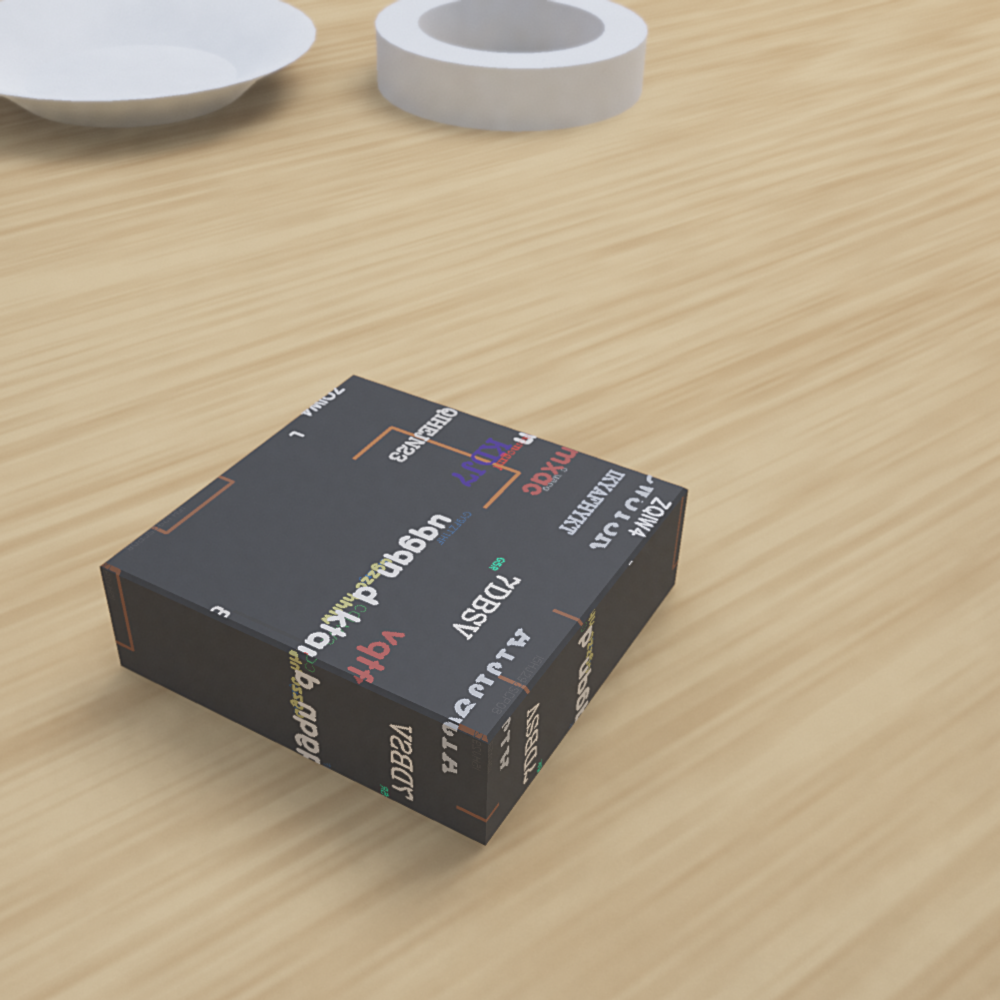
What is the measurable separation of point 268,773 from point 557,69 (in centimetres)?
32.7

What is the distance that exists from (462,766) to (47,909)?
0.231 feet

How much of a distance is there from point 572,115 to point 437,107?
0.170 ft

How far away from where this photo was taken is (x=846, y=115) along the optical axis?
50.4 cm

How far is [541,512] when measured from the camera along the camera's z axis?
0.246 meters

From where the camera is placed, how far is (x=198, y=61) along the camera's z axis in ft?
1.721

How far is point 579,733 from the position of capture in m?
0.236

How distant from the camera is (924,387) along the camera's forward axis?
13.34 inches

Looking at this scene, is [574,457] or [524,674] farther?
[574,457]

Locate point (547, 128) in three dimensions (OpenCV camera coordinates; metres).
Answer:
(0.018, -0.142, 0.482)

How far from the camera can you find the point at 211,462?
0.995ft

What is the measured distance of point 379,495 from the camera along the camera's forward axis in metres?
0.249

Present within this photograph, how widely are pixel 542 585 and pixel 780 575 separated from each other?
7.0 centimetres

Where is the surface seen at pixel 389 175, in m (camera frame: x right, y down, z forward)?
(-0.039, -0.114, 0.444)

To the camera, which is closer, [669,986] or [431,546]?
[669,986]

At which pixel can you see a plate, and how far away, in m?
[141, 56], 0.528 m

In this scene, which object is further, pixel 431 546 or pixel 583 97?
pixel 583 97

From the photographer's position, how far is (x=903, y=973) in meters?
0.198
